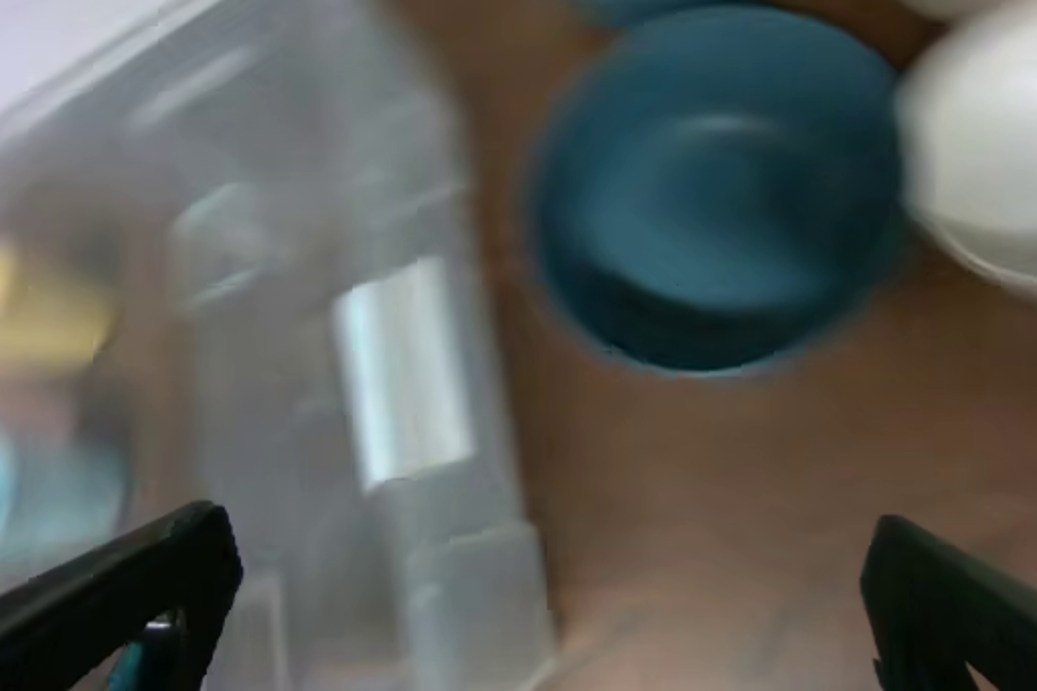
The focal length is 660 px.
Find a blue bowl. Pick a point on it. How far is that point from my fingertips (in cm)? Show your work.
Where the fingertips would meet: pixel (539, 565), depth ~ 9.5 cm
Blue bowl: pixel (720, 223), depth ~ 32.9 cm
Ahead = object depth - fingertip depth = 32.9 - 9.5 = 23.4 cm
Right of the fingertips ~ 9.0 cm
Down from the fingertips ~ -8.5 cm
Distance = sqrt(ahead**2 + right**2 + down**2) = sqrt(23.4**2 + 9.0**2 + (-8.5)**2) = 26.5 cm
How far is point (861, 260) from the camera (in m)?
0.292
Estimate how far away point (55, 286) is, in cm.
46.2
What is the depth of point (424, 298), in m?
0.381
